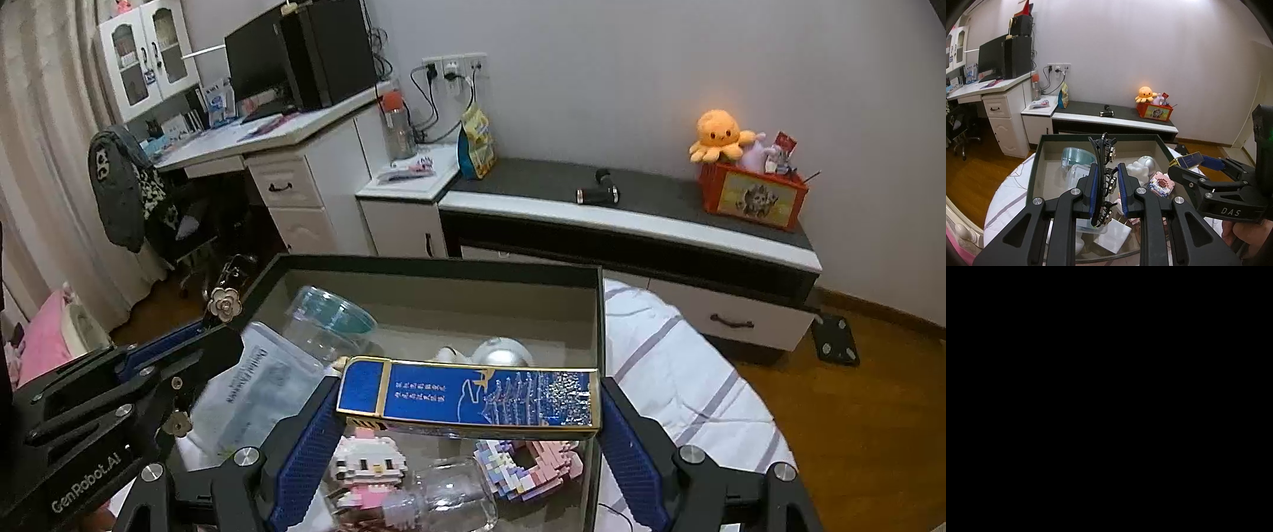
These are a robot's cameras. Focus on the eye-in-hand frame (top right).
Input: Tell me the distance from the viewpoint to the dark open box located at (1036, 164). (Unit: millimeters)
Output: 190 mm.
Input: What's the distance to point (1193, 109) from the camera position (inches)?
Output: 53.3 in.
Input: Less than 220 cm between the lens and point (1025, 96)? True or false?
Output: True.
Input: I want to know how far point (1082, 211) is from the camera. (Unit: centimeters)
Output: 6.2 cm.
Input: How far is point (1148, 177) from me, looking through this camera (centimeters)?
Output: 22.2 cm.
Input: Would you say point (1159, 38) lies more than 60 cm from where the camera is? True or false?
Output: True.
